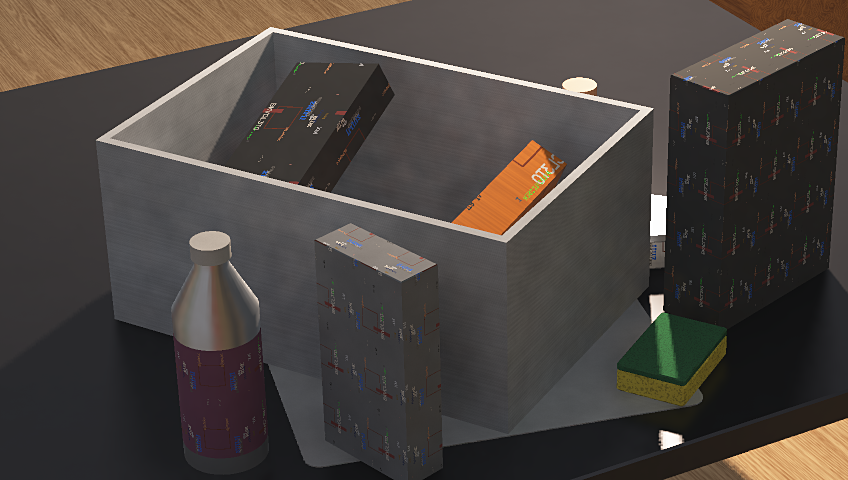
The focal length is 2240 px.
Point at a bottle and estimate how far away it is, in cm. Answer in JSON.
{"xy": [219, 363], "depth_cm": 165.6}
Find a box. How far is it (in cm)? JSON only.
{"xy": [380, 352], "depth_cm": 164.3}
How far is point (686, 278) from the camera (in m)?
1.866
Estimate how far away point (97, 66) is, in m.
4.086
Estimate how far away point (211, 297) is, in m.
1.642
